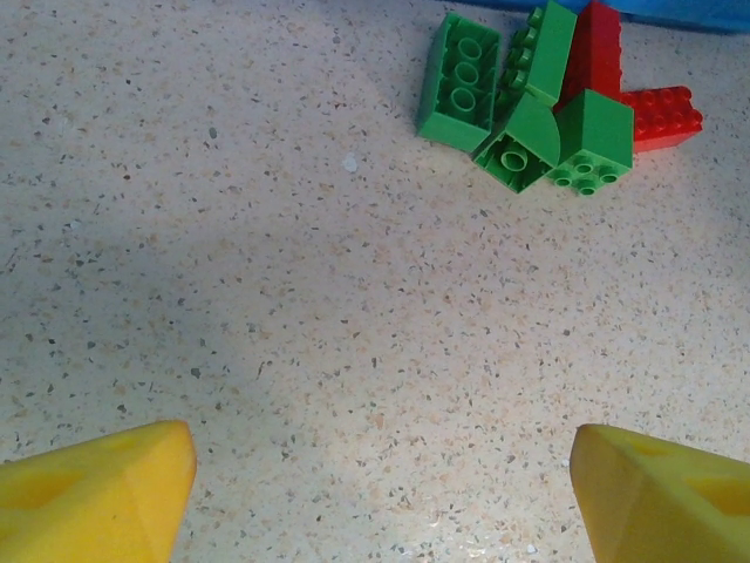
Is the green sloped lego at <519, 153> narrow enough for fingers limited to a 0.05 m opening? Return a boolean.
=> true
If someone slid the green sloped lego at <519, 153> over to the green sloped brick at <540, 47>, would it travel up or down in the frame?
=> up
